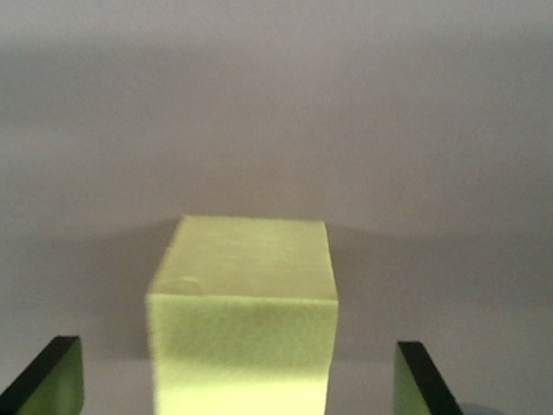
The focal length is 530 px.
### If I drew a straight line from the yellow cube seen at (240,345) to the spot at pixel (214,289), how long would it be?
Approx. 2.0cm.

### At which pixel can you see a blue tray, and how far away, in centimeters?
Not in frame.

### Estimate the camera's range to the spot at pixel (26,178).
Approx. 21.5cm.

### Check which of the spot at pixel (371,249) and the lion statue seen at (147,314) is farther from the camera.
Not visible.

